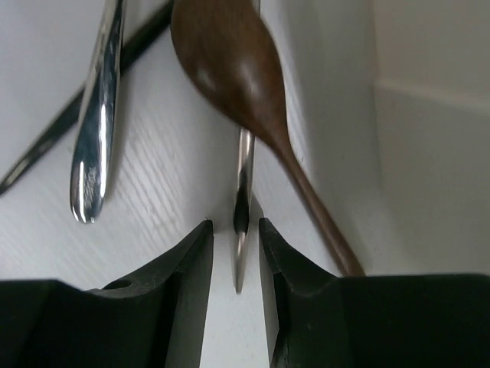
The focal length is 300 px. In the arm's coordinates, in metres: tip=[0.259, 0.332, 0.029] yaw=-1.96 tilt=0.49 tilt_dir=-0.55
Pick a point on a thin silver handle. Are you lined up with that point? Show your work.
Thin silver handle: at (243, 175)
Where the gripper would land: (235, 225)
Gap right in the picture ≈ 0.004 m
Gap up in the picture ≈ 0.025 m
Picture right, in the arm's axes = (cos(yaw), sin(yaw)) = (cos(-1.96), sin(-1.96)) = (-0.379, -0.925)
Picture up, in the arm's axes = (-sin(yaw), cos(yaw)) = (0.925, -0.379)
Move = gap right · picture right + gap up · picture up = 0.004 · (-0.379, -0.925) + 0.025 · (0.925, -0.379) = (0.022, -0.013) m
New position = tip + move = (0.259, 0.332) + (0.022, -0.013) = (0.281, 0.319) m
Length of the move = √(0.022² + (-0.013)²) = 0.026 m
Lined up (within 0.02 m)? 0.026 ≥ 0.02, so no
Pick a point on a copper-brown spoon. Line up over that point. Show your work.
Copper-brown spoon: at (230, 61)
Where the gripper would land: (235, 225)
Gap right in the picture ≈ 0.000 m
Gap up in the picture ≈ 0.074 m
Picture right, in the arm's axes = (cos(yaw), sin(yaw)) = (cos(-1.96), sin(-1.96)) = (-0.379, -0.925)
Picture up, in the arm's axes = (-sin(yaw), cos(yaw)) = (0.925, -0.379)
Move = gap right · picture right + gap up · picture up = 0.000 · (-0.379, -0.925) + 0.074 · (0.925, -0.379) = (0.068, -0.028) m
New position = tip + move = (0.259, 0.332) + (0.068, -0.028) = (0.327, 0.304) m
Length of the move = √(0.068² + (-0.028)²) = 0.074 m
Lined up already (within 0.02 m)? 0.074 ≥ 0.02, so no
